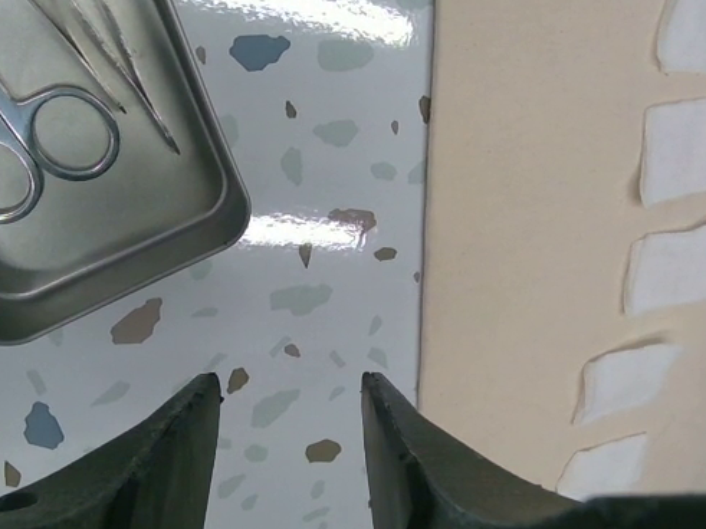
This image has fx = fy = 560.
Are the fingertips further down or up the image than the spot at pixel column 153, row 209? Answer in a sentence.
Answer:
The fingertips are further down in the image.
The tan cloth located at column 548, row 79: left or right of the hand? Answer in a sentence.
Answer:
For the tan cloth located at column 548, row 79, it's right.
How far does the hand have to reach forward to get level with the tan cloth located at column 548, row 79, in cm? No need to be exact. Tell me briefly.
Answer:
Estimated 13 cm.
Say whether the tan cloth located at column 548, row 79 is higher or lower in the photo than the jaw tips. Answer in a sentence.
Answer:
In the photo, the tan cloth located at column 548, row 79 appears higher than the jaw tips.
